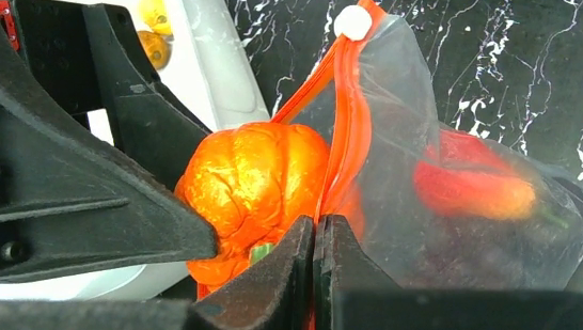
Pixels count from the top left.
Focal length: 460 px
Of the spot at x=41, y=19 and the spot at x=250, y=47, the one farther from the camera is the spot at x=250, y=47.
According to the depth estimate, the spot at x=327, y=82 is 0.213m from the camera.
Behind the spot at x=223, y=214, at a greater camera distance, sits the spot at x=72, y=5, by 0.051m.
